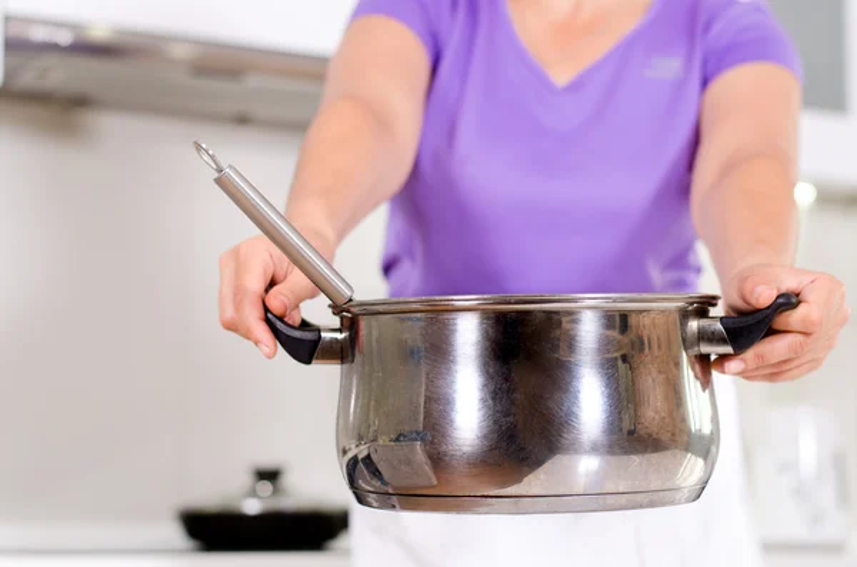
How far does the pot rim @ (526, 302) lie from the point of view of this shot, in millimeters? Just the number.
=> 1096
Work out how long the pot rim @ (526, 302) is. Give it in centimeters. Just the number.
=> 24.0
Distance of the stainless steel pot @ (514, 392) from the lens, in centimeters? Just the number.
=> 110.8
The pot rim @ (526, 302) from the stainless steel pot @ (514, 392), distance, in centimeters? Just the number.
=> 5.8
